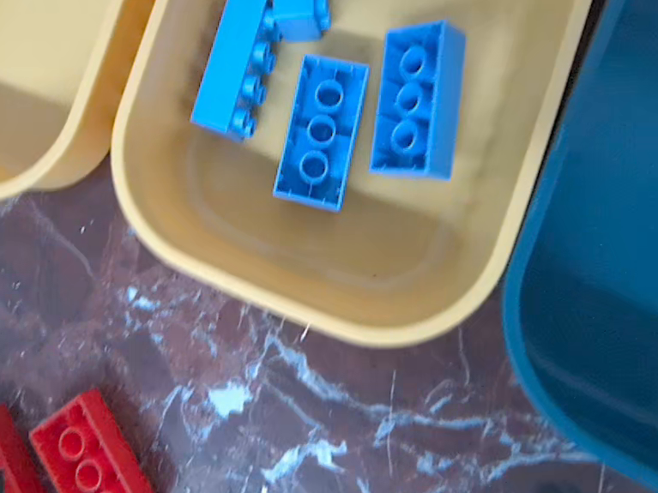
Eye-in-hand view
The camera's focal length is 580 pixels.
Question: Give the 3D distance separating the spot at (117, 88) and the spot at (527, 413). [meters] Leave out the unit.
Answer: 0.236

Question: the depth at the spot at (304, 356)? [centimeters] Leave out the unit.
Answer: 29.4

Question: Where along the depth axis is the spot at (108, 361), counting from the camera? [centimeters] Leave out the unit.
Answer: 30.0

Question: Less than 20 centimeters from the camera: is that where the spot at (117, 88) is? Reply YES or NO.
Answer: NO

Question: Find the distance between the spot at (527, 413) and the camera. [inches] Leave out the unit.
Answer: 11.3

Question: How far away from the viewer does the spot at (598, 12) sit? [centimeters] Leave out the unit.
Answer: 26.8

